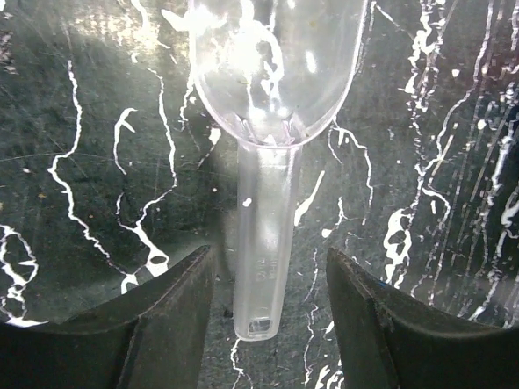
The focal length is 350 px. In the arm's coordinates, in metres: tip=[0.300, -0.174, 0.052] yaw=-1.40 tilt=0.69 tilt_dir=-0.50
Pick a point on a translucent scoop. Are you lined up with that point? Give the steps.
Translucent scoop: pixel (274, 61)
Where the gripper would land, going straight down: (248, 234)
Error right in the image ≈ 0.019 m
Error up in the image ≈ 0.079 m
Image right, in the arm's axes = (cos(yaw), sin(yaw)) = (cos(-1.40), sin(-1.40)) = (0.170, -0.985)
Image up, in the arm's axes = (-sin(yaw), cos(yaw)) = (0.985, 0.170)
Move = error right * image right + error up * image up = 0.019 * (0.170, -0.985) + 0.079 * (0.985, 0.170) = (0.081, -0.005) m
Goal = tip + move = (0.300, -0.174) + (0.081, -0.005) = (0.381, -0.179) m
Length of the move = sqrt(0.081^2 + (-0.005)^2) = 0.081 m
Lined up (within 0.02 m)? 0.081 >= 0.02, so no
